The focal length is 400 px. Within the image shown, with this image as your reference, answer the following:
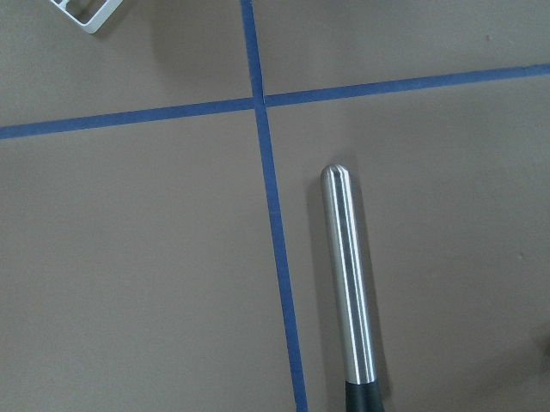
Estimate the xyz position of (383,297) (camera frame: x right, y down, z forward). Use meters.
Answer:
(0.091, 0.075, 0.338)

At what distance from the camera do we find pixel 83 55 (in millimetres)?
326

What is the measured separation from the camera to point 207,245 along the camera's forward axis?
329mm

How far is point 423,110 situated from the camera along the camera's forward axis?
0.343 metres

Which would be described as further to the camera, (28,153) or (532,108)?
(532,108)

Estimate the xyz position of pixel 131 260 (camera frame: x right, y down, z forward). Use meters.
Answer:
(-0.117, 0.042, 0.325)

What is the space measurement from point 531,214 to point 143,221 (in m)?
0.331

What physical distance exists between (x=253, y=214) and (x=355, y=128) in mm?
113

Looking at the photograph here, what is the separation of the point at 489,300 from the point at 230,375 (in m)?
0.229

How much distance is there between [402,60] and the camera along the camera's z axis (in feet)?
1.126

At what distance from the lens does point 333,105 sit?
13.33 inches

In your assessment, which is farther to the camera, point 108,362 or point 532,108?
point 532,108

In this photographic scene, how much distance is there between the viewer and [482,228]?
1.131 ft

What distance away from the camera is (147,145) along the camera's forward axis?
0.328 meters

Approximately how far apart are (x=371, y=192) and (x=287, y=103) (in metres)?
0.104

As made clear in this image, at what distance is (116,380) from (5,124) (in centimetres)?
22.6

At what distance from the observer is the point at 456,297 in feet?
1.122

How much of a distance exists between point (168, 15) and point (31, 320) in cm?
27.3

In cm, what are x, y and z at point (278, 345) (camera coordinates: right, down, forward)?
(0.3, 11.4, 33.1)

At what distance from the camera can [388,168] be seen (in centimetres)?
34.1
